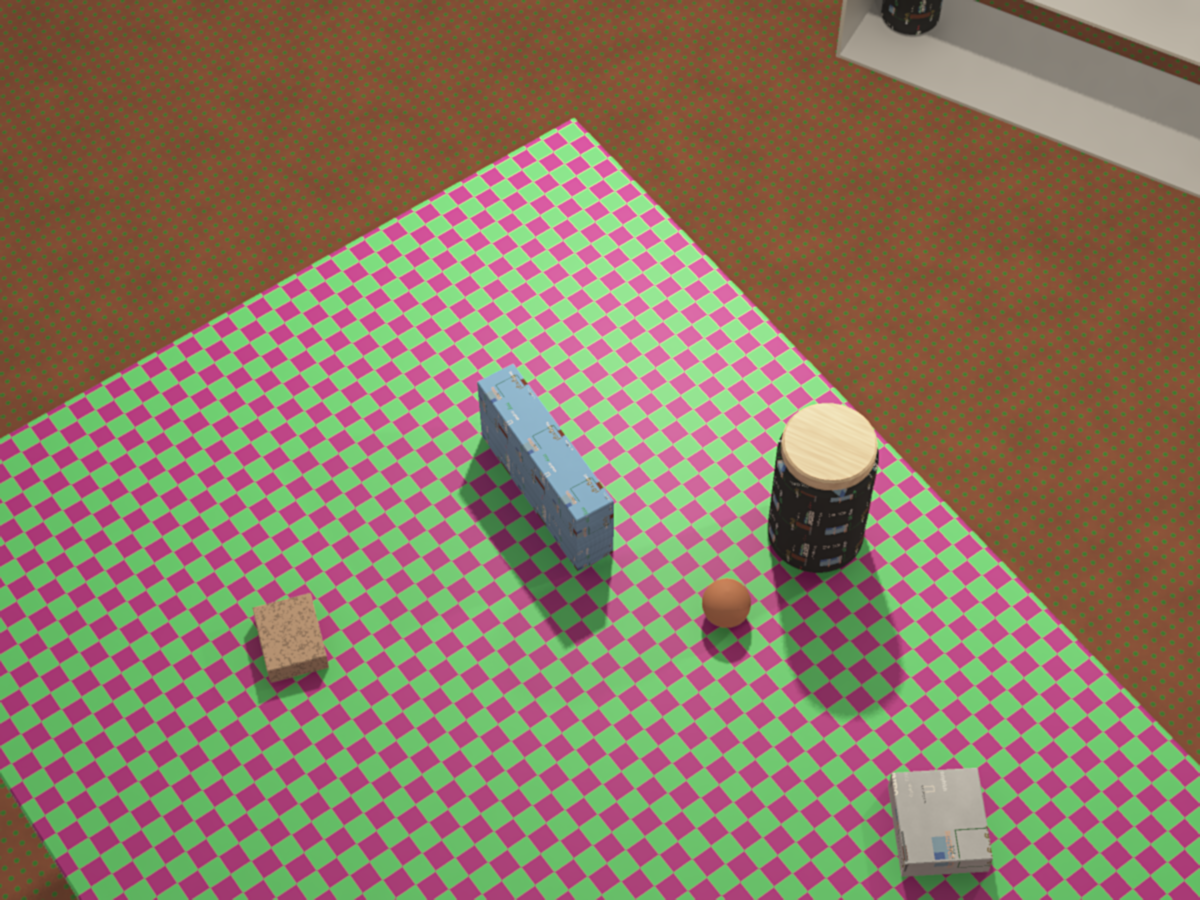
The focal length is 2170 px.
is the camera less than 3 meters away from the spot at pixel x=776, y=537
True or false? true
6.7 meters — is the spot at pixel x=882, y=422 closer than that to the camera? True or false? true
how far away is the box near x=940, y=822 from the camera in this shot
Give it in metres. 1.76 meters
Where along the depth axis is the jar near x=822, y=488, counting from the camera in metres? 1.80 meters
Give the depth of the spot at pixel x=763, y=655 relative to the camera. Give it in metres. 1.87 meters
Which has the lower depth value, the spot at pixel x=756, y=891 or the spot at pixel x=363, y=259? the spot at pixel x=756, y=891
